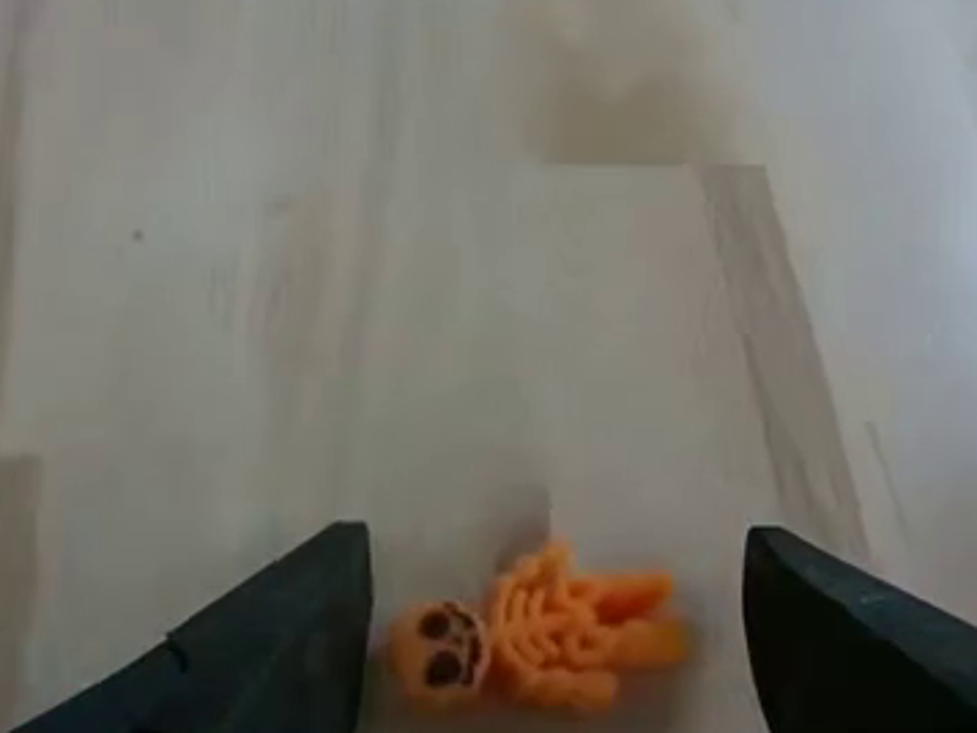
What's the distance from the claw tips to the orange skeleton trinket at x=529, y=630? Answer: around 11 mm
